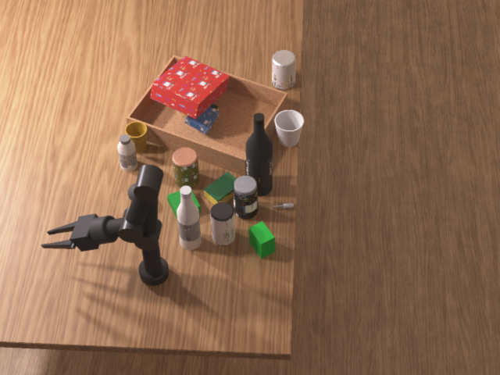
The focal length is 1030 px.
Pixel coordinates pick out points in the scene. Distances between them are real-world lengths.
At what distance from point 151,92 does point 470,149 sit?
1.612 meters

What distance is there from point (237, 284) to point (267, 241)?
146 millimetres

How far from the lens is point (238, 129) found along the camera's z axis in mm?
3168

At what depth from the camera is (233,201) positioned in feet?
9.607

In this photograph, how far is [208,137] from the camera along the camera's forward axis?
3147mm

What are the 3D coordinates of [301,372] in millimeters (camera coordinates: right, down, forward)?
(176, 636, 3538)

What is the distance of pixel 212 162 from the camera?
3074 millimetres

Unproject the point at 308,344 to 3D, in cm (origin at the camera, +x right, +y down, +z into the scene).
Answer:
(20.7, 55.2, 360.5)

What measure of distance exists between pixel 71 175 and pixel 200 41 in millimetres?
681

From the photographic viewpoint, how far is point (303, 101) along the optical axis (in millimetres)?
4344

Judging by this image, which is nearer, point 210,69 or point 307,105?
point 210,69

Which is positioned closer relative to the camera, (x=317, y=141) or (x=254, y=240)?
(x=254, y=240)

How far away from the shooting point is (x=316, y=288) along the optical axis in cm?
375.2

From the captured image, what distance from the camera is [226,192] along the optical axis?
9.747 ft

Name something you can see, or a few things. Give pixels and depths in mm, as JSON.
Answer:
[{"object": "box", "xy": [190, 87], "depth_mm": 3083}, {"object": "can", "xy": [186, 167], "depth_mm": 2944}]

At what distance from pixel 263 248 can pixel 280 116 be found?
0.472 meters

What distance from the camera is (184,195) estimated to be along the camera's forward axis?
8.927 feet

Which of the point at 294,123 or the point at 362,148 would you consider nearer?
the point at 294,123
